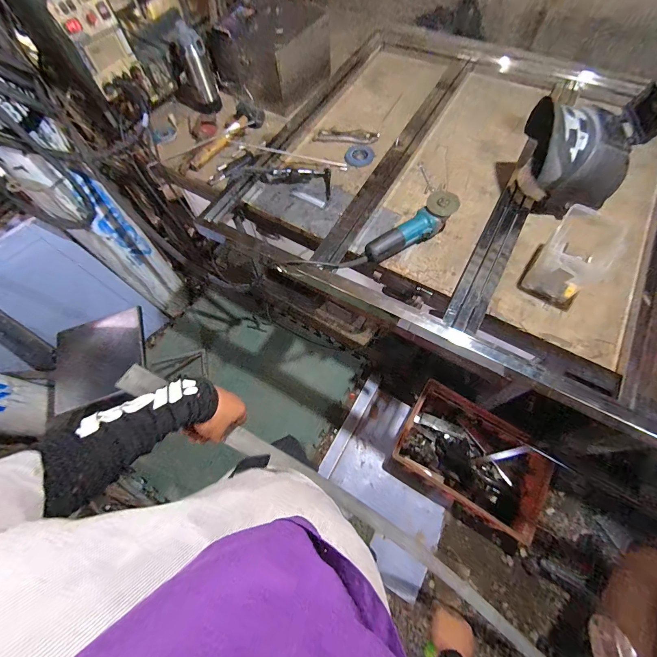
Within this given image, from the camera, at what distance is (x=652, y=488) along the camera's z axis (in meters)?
1.14

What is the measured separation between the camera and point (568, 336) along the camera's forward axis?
761mm

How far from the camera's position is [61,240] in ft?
3.89

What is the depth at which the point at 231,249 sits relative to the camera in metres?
1.84

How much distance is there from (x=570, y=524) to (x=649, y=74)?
1.95m

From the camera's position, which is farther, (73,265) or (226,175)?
(73,265)

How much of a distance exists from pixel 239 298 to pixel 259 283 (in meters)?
0.14

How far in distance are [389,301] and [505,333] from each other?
1.182ft

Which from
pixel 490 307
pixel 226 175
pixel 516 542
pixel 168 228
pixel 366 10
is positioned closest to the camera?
pixel 490 307

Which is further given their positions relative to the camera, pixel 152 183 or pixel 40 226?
pixel 152 183

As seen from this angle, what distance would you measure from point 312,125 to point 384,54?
47.8 cm

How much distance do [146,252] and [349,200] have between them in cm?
93.9

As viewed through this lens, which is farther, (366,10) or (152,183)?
(366,10)

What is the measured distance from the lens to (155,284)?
1.49 metres

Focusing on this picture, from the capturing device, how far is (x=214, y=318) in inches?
67.07

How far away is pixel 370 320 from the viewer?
155.1 cm

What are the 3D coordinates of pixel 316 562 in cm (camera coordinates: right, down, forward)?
(-1.0, 20.7, 28.5)

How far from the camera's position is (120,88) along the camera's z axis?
1011mm

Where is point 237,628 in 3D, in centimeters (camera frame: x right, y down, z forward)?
(-5.8, 19.1, 20.5)

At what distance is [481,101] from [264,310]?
1.25 m

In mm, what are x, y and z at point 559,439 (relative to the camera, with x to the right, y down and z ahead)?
(855, 411, 1193)

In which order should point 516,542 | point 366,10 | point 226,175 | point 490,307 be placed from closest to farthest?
point 490,307
point 226,175
point 516,542
point 366,10

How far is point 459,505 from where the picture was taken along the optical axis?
1.33m
